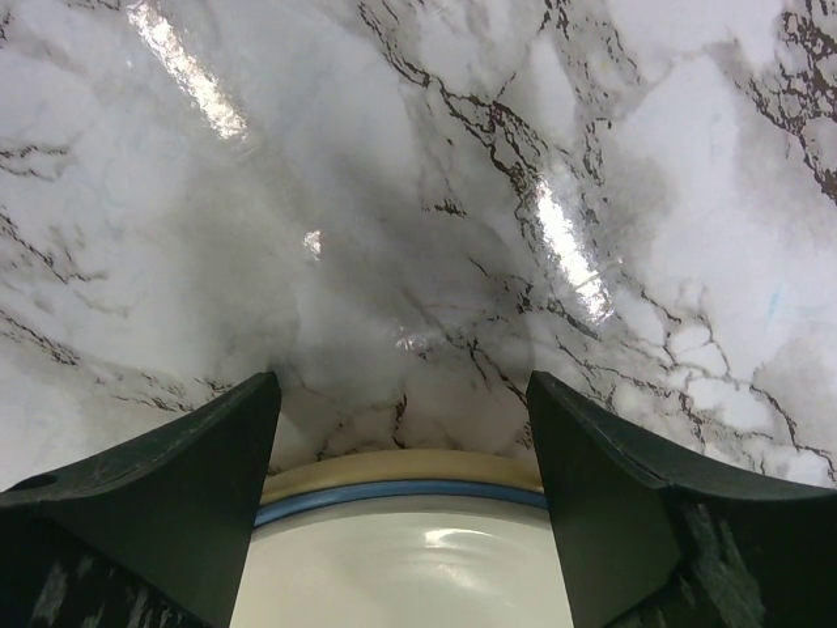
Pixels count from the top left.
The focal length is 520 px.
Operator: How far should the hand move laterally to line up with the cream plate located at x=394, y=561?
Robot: left: 0.4cm
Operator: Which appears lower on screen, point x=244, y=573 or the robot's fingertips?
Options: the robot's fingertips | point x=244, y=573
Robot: point x=244, y=573
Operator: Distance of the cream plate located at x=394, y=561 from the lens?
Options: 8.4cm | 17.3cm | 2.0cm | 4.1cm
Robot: 17.3cm
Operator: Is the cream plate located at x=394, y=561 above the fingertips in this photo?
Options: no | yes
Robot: no
